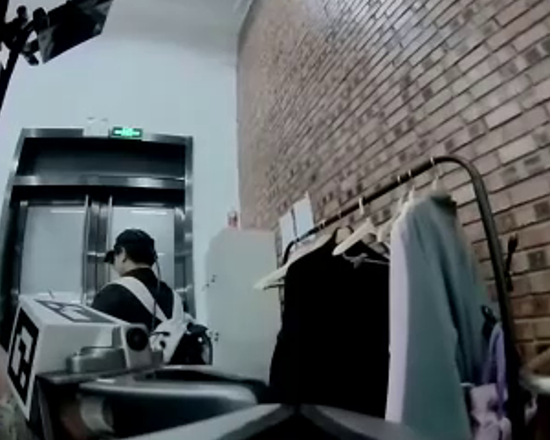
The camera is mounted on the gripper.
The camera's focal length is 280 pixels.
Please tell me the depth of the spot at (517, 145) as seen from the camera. Around 0.607 metres.
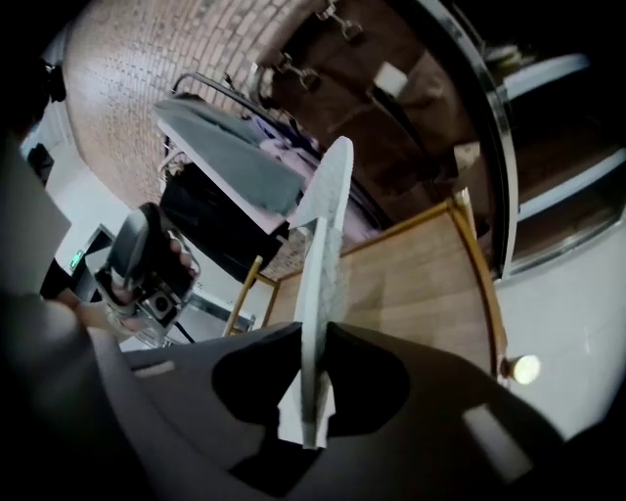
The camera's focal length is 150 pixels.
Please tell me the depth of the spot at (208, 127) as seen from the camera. Around 0.227 metres.
